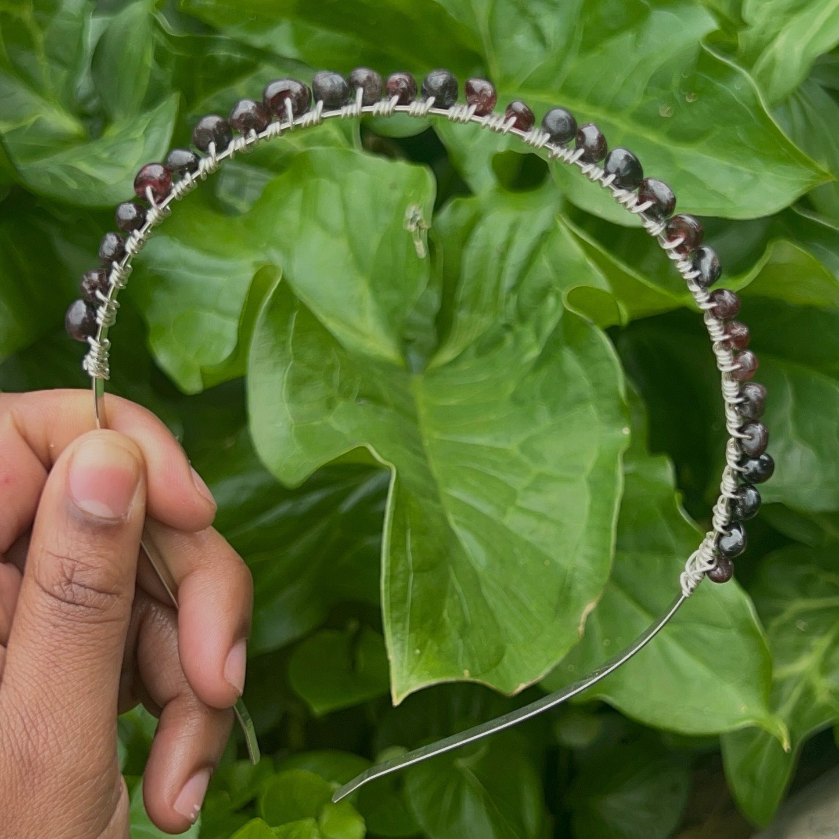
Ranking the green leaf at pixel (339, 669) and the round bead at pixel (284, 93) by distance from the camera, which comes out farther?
the green leaf

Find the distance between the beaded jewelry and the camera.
approx. 25 centimeters

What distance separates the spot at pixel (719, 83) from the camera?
approx. 25 centimeters

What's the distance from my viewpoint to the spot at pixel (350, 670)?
approx. 29 centimeters

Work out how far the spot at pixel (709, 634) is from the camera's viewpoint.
approx. 25 centimeters

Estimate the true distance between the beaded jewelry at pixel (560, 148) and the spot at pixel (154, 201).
approx. 8 centimeters

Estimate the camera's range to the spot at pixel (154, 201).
approx. 25 centimeters

